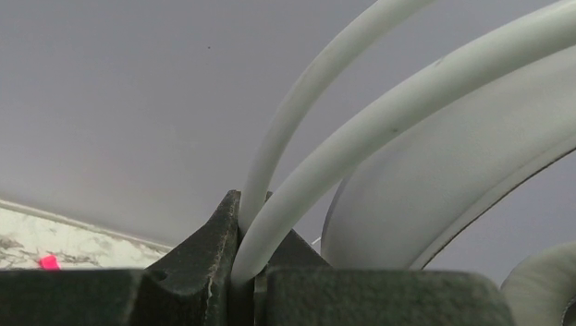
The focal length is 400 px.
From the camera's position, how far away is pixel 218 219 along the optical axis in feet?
0.360

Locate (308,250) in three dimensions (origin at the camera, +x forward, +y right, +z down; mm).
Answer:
(89, 4, 19)

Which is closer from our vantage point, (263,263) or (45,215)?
(263,263)

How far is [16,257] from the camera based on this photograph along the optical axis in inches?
27.29

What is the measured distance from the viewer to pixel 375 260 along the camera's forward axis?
0.299 feet

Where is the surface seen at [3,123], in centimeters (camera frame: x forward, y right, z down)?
(62.6, -46.5, -6.5)

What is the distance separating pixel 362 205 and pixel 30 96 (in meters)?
0.672

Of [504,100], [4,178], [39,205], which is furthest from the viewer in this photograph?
[39,205]

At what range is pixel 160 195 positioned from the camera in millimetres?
849

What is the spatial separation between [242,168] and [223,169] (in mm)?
42

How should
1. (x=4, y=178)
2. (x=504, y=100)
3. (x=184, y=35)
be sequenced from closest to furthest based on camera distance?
(x=504, y=100) < (x=184, y=35) < (x=4, y=178)

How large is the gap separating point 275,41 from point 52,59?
0.341m

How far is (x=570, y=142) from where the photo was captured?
0.070 m

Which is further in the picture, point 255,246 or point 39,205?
point 39,205

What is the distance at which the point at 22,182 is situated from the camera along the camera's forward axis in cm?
72.6

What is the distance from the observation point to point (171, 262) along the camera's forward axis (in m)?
0.081

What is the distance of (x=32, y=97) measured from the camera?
60.7 centimetres

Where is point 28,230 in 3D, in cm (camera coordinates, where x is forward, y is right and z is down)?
(73.8, -49.4, 12.8)

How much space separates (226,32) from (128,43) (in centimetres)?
15.0

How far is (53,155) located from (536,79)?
2.561 feet

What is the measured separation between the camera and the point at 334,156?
0.073 meters

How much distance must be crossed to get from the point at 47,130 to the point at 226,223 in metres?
0.684
